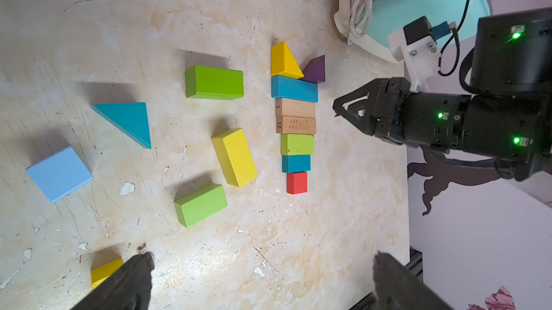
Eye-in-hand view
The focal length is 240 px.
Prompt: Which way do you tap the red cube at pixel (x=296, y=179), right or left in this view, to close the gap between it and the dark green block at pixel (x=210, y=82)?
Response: left

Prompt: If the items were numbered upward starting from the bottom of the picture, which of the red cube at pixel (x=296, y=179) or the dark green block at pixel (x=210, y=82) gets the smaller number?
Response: the red cube

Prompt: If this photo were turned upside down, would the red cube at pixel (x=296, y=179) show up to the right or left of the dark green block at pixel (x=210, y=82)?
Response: left

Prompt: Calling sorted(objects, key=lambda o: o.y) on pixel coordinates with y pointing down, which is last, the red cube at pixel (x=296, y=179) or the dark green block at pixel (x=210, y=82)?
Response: the red cube

